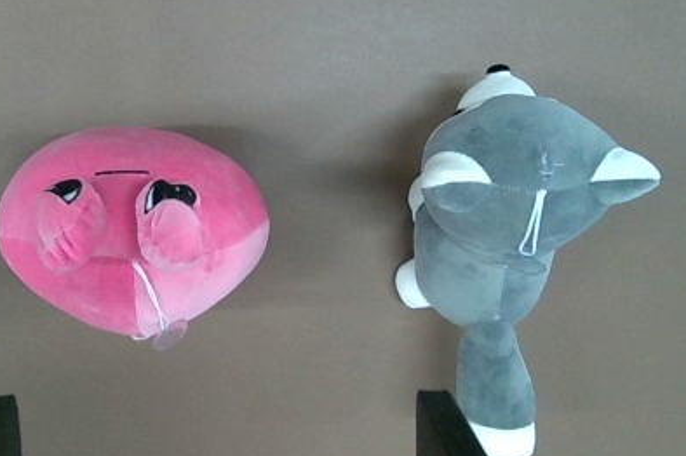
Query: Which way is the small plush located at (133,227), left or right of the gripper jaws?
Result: left
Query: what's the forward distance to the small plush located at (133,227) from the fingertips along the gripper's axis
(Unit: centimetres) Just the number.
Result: 23.7
